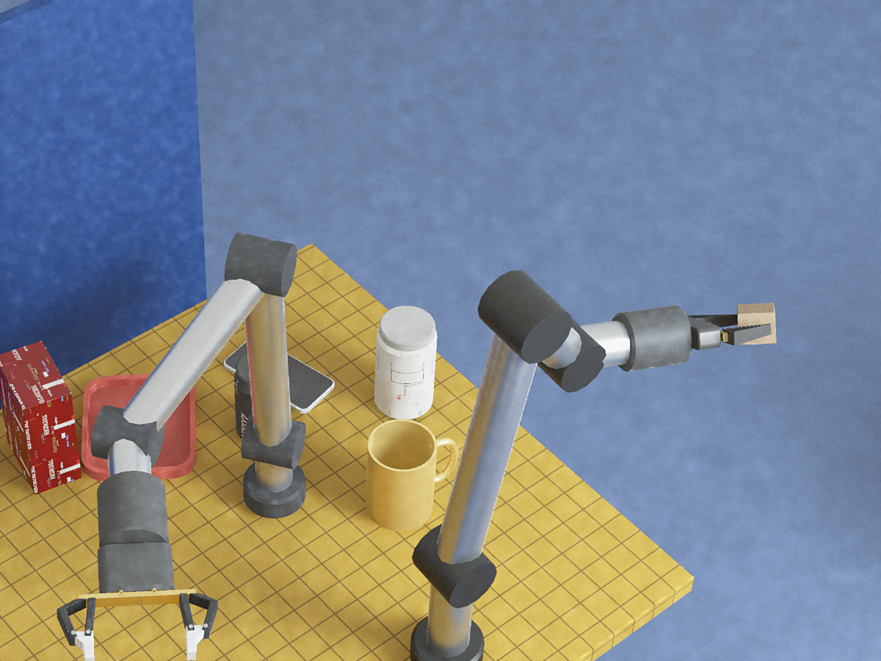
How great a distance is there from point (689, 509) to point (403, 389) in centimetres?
92.9

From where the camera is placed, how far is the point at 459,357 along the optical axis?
3611mm

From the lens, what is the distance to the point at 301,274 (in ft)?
9.337

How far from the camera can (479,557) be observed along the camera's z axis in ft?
7.396

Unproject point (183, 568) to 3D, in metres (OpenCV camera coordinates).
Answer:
(-0.312, 0.289, 2.478)

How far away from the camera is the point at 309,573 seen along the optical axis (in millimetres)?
2482

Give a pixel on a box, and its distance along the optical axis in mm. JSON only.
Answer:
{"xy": [39, 417], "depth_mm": 2457}

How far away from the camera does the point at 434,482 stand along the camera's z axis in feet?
8.280

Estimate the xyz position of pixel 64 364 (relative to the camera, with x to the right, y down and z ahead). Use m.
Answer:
(-0.579, 0.053, 3.139)

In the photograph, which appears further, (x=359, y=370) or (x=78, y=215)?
(x=78, y=215)

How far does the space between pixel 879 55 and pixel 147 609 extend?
2.420 meters

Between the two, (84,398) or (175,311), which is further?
(175,311)

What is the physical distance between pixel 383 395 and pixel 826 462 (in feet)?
3.683

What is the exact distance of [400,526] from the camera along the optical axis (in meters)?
2.529

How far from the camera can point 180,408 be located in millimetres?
2656

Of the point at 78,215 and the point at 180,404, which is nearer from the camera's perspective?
the point at 180,404

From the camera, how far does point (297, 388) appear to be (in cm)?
268.4

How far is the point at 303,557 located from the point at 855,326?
1552mm
